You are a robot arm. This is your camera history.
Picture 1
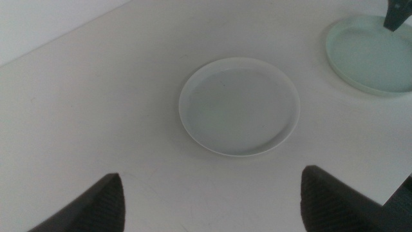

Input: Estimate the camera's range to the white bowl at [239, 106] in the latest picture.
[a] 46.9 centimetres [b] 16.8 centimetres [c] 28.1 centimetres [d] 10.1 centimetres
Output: [a]
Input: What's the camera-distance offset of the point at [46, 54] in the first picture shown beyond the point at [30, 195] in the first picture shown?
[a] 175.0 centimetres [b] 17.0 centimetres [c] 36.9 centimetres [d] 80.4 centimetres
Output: [b]
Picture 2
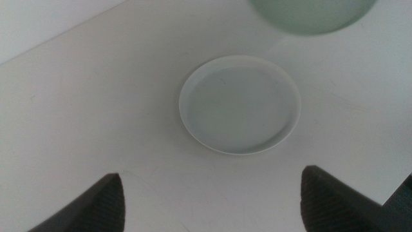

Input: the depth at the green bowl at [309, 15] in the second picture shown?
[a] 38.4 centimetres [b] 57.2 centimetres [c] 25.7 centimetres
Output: [a]
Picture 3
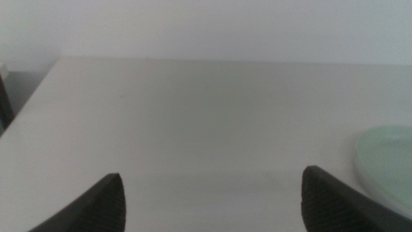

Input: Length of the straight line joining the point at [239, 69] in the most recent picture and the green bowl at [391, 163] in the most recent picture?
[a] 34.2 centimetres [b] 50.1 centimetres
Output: [a]
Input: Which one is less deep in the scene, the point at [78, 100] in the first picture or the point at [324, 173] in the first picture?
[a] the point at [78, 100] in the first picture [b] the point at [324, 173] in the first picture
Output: [b]
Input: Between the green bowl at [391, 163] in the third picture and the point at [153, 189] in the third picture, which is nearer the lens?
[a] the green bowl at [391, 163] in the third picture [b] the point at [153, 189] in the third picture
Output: [b]
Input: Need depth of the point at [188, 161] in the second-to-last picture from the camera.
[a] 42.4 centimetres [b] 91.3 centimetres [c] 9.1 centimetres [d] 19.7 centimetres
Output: [a]
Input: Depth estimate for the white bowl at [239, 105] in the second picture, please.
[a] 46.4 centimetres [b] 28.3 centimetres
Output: [a]
